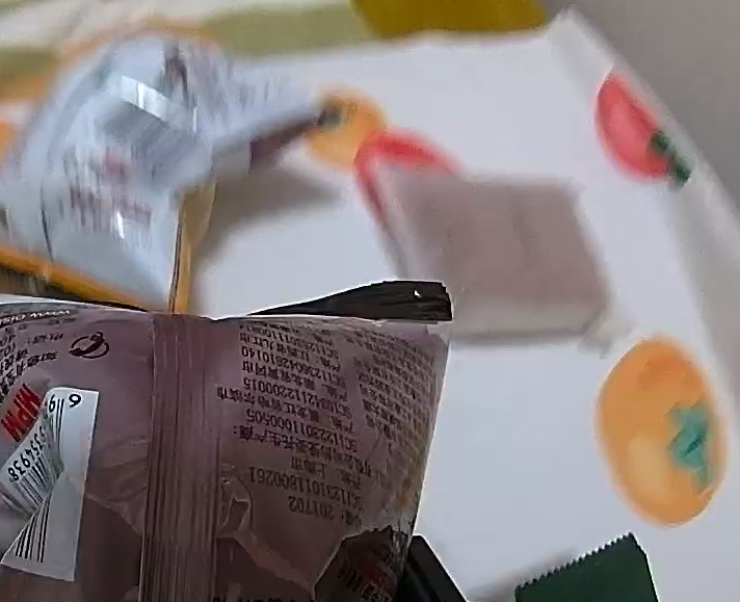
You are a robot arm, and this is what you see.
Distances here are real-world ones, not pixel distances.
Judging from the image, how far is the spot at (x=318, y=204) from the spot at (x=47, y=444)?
216 millimeters
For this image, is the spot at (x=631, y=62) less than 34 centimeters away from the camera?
no
